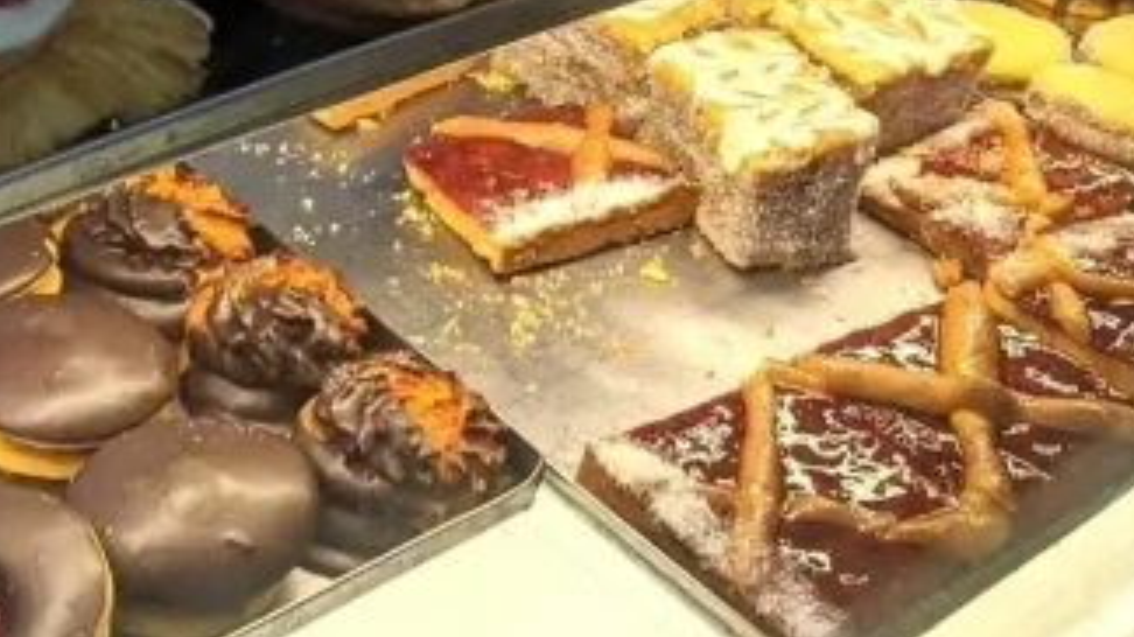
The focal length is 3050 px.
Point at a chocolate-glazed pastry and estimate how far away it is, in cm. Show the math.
Location: (197, 523)
Endpoints: (110, 561), (309, 470)
Apparent size = √((309 − 110)² + (561 − 470)²) = 219 px
True size ≈ 6.4 cm
Distance from the camera = focal length × true size ÷ apparent size = 3050 × 6.4 ÷ 219 = 89.1 cm
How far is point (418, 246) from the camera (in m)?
1.083
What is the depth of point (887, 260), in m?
1.115
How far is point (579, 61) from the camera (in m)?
1.175
